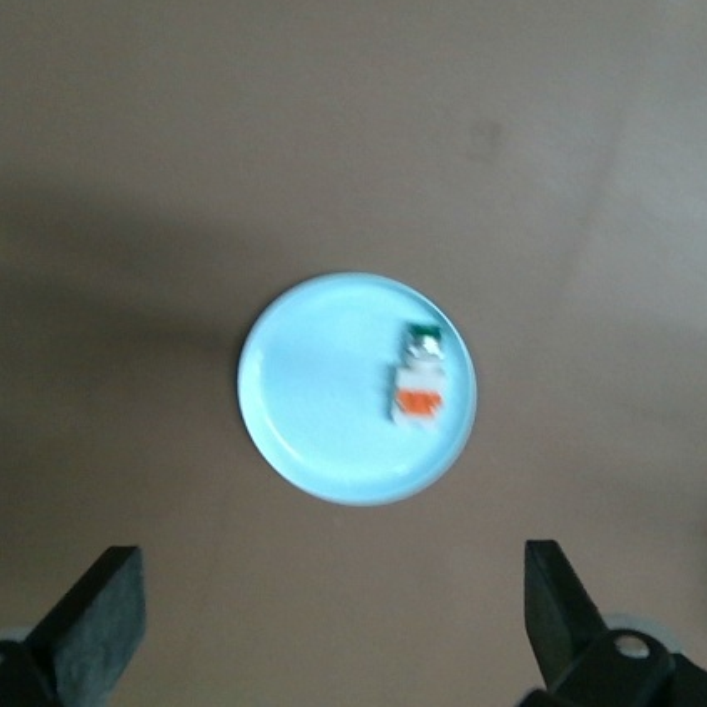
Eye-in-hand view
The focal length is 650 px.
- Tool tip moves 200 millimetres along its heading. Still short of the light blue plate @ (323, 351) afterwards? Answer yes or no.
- Yes
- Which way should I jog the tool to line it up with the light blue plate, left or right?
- Left
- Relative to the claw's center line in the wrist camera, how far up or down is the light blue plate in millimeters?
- Up 1 millimetre
